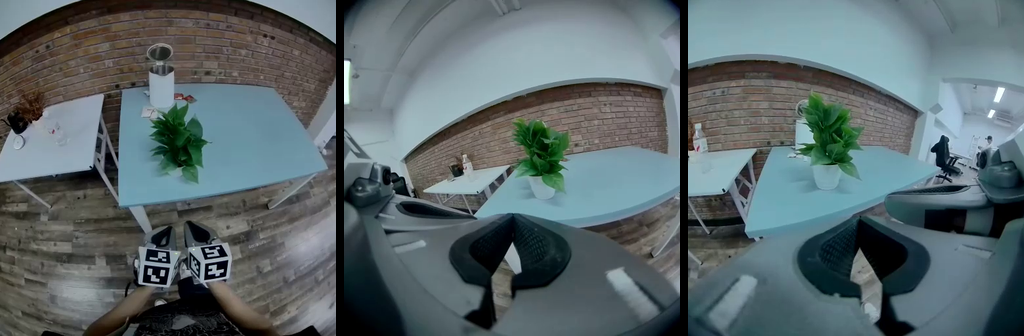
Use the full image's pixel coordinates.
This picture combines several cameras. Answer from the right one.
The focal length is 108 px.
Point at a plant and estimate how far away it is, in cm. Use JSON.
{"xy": [828, 136], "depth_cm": 28.4}
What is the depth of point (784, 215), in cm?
21.1
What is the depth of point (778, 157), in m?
0.536
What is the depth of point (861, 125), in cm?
112.8
